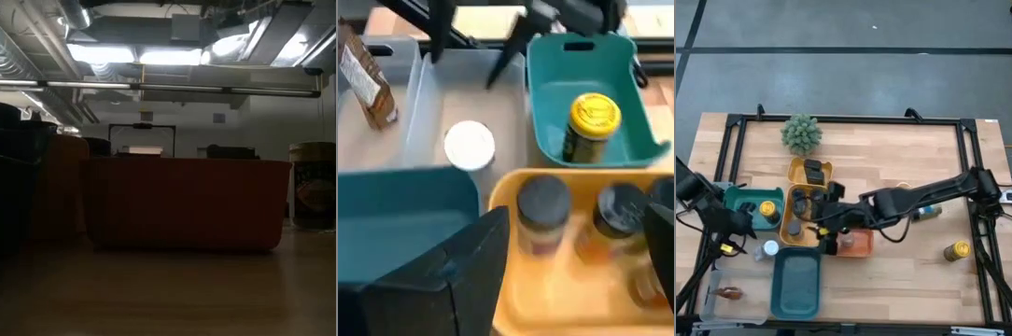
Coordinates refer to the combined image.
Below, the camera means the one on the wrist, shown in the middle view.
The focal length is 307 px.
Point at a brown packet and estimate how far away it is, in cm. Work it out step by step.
Position in the image: (359, 80)
Edge pixels: (338, 28), (389, 124)
Span in pixels = √((389 - 338)² + (124 - 28)²) = 109 px
True span ≈ 11.8 cm
Distance = focal length · true span / span in pixels = 307 · 11.8 / 109 = 33.2 cm
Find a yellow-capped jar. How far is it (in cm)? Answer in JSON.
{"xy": [590, 121], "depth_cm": 29.2}
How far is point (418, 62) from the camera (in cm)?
36.7
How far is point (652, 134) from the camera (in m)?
0.360
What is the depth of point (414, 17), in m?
0.367
